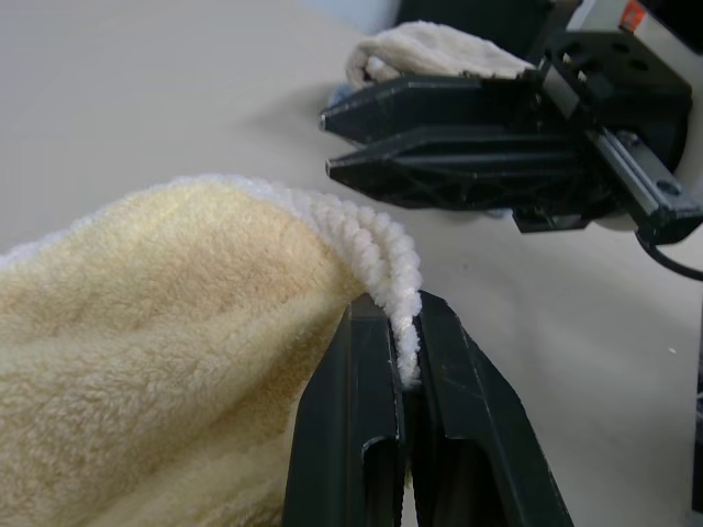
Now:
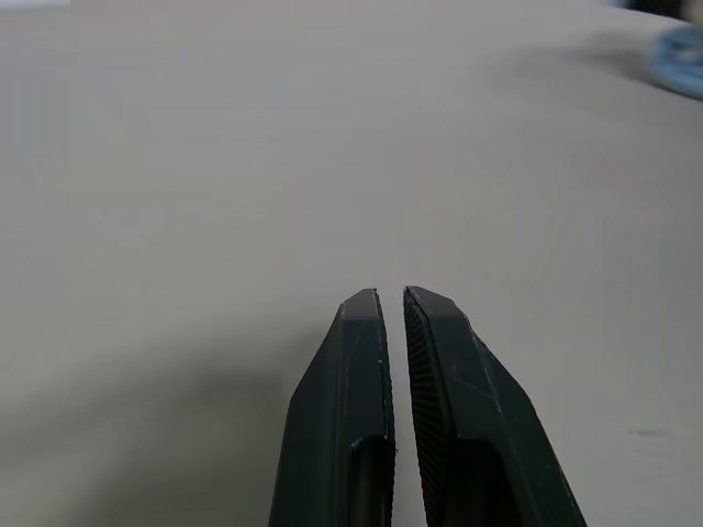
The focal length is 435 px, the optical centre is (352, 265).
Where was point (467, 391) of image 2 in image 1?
on the gripper
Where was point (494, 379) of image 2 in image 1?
on the gripper
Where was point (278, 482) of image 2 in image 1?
on the gripper
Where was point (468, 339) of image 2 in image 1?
on the gripper
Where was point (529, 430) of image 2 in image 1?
on the gripper
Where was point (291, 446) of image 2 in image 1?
on the gripper
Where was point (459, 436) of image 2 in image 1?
on the gripper
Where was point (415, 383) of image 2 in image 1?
on the gripper
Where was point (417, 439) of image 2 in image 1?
on the gripper
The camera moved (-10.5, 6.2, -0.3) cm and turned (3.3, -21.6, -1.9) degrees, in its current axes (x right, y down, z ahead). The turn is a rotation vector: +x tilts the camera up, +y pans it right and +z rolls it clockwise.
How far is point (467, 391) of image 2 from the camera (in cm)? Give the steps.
Match in image 1: it moves with the camera, so can't triangulate
Estimated depth ≈ 6.3 cm
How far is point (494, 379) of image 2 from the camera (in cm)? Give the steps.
Match in image 1: it moves with the camera, so can't triangulate
Estimated depth ≈ 6.6 cm
